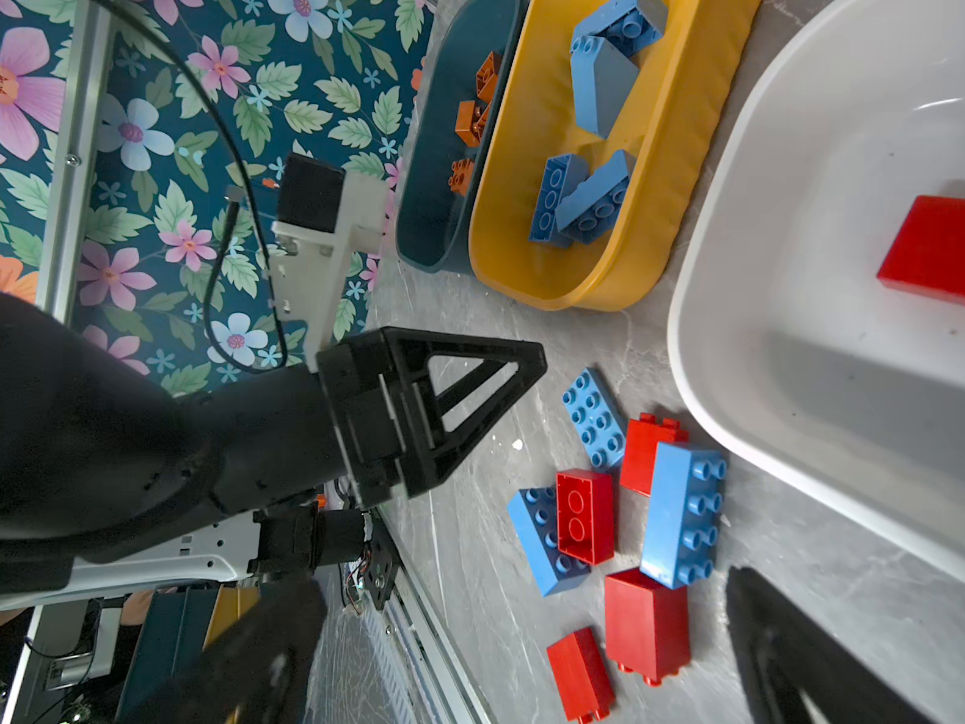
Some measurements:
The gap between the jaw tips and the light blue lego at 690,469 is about one hundred thirty-nine millimetres.
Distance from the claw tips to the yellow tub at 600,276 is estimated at one hundred sixty-two millimetres.
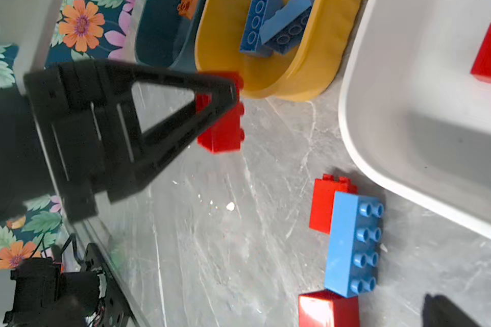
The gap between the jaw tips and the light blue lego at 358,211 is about one hundred sixty-three millimetres.
